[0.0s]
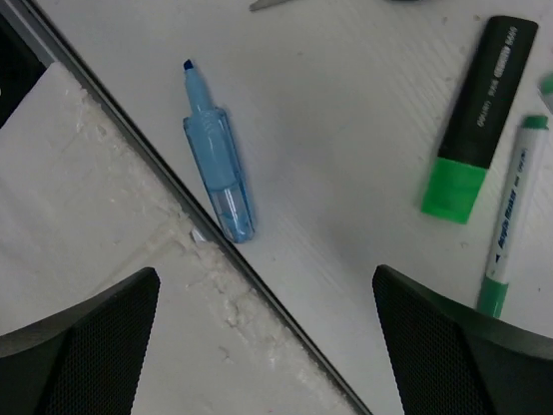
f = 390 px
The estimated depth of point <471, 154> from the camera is 205 millimeters.
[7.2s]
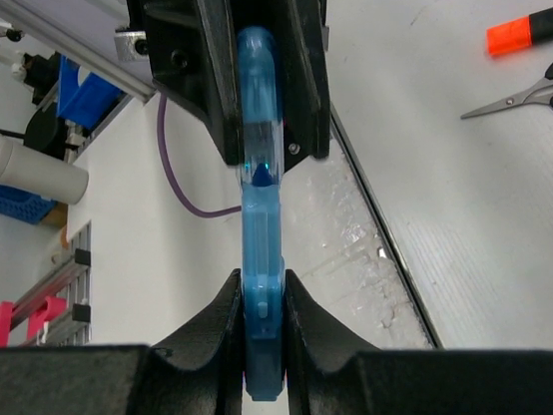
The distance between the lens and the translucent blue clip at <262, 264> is 108 millimeters.
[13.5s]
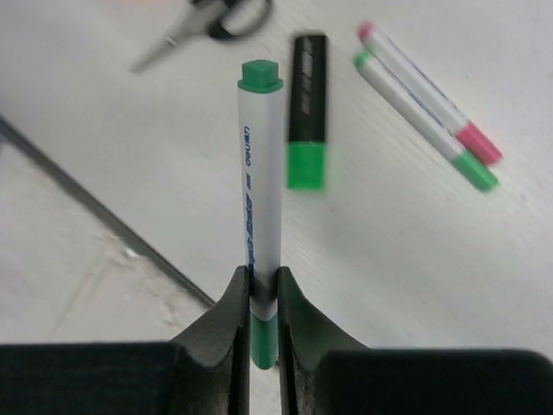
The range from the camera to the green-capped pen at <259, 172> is 108 millimeters.
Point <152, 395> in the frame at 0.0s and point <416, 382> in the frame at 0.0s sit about 250 millimeters from each other.
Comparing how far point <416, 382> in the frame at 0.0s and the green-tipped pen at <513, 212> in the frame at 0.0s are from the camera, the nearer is point <416, 382> in the frame at 0.0s.
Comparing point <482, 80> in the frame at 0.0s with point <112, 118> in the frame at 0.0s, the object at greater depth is point <112, 118> in the frame at 0.0s.
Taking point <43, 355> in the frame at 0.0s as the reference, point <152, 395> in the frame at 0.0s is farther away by 221 millimeters.
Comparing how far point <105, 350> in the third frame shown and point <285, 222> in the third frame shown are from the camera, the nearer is point <105, 350> in the third frame shown.
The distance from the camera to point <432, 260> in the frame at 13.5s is 271 millimeters.
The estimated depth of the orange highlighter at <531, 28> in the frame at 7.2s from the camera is 326 millimeters.
